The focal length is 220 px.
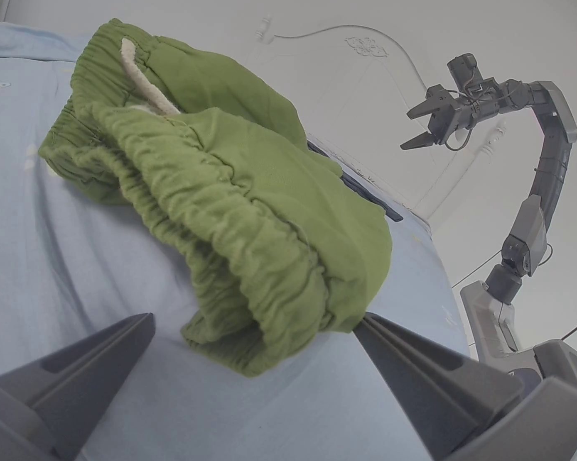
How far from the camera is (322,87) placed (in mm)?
950

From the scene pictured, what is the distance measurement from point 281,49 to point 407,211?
108.8 cm

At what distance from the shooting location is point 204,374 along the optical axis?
0.240 feet

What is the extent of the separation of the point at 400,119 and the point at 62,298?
1088 mm

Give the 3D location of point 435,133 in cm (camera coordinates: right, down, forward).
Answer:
(29.1, -17.9, 36.0)

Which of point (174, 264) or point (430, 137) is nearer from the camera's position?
point (174, 264)

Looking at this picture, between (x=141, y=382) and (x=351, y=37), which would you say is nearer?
(x=141, y=382)

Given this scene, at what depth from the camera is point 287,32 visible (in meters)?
0.956

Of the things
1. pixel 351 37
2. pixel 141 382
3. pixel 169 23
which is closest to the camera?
pixel 141 382

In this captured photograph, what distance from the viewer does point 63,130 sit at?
72mm

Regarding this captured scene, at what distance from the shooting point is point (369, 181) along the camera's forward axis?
936mm

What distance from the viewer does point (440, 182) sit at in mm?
800

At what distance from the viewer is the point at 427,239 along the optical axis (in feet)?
2.226

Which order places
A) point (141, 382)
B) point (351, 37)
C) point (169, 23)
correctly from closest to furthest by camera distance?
point (141, 382) → point (351, 37) → point (169, 23)

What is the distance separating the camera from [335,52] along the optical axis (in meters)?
0.870

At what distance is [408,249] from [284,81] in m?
1.091

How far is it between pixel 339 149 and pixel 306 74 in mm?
451

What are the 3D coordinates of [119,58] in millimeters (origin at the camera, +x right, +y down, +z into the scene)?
(-94, -100, 76)

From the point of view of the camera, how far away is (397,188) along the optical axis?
35.18 inches

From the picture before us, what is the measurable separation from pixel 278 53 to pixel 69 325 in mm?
1424

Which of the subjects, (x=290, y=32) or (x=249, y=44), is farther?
(x=249, y=44)

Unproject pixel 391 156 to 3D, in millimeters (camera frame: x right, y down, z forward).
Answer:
(459, -312, 881)
